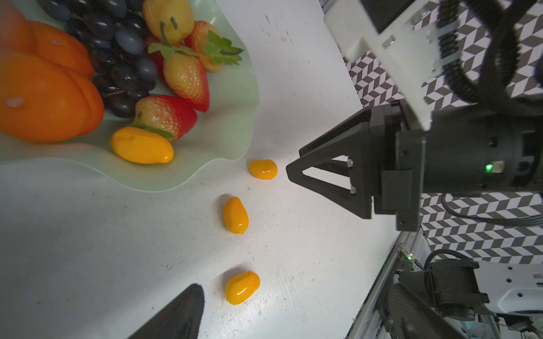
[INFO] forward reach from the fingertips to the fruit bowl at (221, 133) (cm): 13
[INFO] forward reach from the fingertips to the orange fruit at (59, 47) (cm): 9
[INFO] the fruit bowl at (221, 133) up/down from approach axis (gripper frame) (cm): up by 4
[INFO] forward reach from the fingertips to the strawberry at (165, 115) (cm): 11
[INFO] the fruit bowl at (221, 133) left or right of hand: left
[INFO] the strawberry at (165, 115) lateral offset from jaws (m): left by 0.11
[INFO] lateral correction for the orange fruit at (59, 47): left
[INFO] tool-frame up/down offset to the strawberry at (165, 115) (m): up by 0.06
